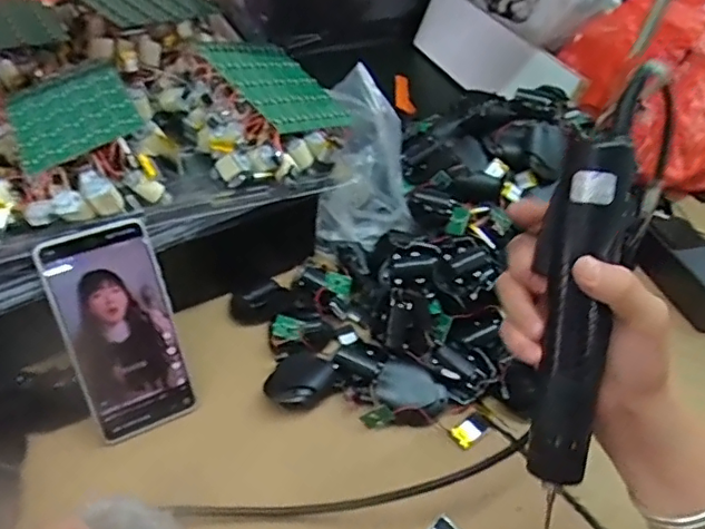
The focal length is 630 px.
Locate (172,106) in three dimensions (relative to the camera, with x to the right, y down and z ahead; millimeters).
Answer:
(-160, -140, 561)

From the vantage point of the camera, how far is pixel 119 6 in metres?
0.641

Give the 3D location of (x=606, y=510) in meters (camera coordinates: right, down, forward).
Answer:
(0.193, 0.187, 0.470)

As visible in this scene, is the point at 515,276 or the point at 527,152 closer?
the point at 515,276

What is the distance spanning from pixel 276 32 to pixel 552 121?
1.809ft

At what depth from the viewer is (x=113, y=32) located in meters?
0.623

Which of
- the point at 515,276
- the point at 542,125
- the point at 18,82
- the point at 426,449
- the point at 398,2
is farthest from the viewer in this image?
the point at 398,2

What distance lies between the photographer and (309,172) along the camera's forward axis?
56.4cm

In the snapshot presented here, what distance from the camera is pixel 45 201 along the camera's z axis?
1.487 ft

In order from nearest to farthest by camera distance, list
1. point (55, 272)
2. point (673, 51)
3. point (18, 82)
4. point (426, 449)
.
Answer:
point (55, 272) → point (426, 449) → point (18, 82) → point (673, 51)

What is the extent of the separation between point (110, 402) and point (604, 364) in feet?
1.189

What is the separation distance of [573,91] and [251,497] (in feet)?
2.392

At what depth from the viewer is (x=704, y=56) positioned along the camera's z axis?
0.802m

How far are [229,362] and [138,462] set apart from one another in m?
0.106

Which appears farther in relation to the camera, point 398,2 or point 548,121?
point 398,2

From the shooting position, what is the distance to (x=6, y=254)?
456 mm

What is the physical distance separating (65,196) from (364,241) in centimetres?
31.7

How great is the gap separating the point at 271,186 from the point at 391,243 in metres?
0.130

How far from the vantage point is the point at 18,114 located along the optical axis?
0.500 meters

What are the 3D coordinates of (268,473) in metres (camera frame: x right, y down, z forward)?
(-0.068, 0.171, 0.512)

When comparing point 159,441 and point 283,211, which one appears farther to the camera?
point 283,211

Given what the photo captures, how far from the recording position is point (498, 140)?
0.712 m

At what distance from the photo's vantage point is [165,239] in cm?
52.1
